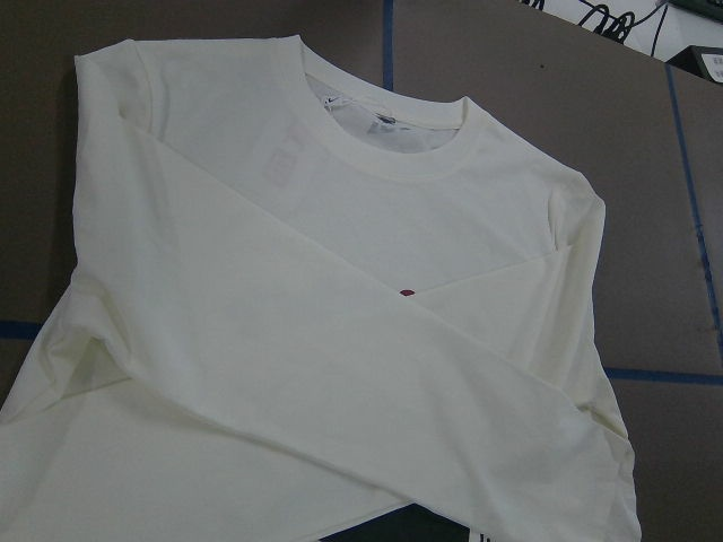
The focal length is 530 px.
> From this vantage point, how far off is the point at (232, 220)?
368 millimeters
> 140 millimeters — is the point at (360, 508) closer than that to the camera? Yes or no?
no
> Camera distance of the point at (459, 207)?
459 millimeters
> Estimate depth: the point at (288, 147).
403 millimeters
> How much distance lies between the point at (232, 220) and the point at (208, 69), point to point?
121 millimeters
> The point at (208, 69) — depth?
393 millimeters
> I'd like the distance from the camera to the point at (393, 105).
460 millimeters
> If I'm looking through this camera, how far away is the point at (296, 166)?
402 millimeters
